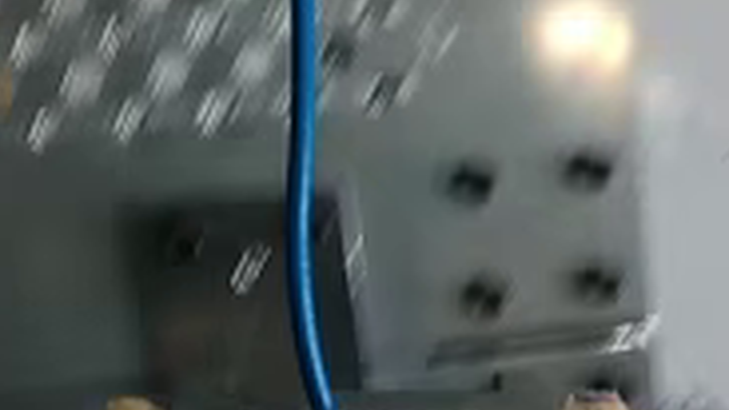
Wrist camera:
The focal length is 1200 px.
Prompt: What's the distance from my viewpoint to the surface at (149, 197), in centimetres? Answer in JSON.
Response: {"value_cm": 28.6}

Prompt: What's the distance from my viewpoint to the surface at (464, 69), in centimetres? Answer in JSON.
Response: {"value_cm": 29.2}

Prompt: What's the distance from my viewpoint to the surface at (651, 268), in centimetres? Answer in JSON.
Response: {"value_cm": 30.9}

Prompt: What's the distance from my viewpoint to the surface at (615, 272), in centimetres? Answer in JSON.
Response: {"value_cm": 30.4}

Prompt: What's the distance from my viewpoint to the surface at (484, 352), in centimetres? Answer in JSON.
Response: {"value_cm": 30.1}

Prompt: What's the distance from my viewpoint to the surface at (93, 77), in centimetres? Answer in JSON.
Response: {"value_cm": 28.1}

